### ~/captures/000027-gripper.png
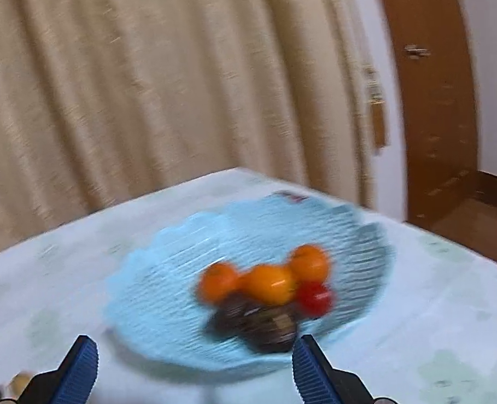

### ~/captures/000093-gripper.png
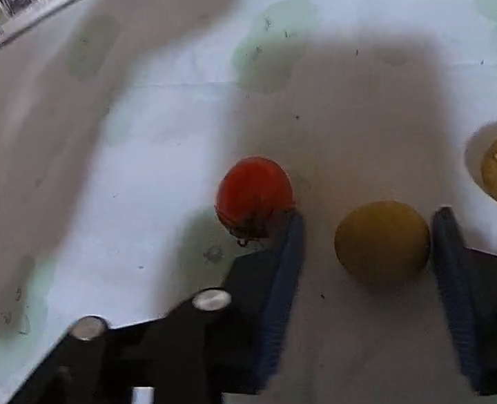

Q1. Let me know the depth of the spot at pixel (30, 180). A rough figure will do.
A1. 0.23 metres

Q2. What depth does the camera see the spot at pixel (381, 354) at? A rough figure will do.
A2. 0.11 metres

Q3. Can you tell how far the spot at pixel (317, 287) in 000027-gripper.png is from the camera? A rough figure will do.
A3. 0.24 metres

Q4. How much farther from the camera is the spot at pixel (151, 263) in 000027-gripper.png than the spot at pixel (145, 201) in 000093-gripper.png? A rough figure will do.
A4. 0.11 metres

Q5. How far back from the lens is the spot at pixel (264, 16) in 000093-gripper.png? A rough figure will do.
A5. 0.21 metres

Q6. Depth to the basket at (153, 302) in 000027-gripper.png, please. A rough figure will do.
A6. 0.26 metres

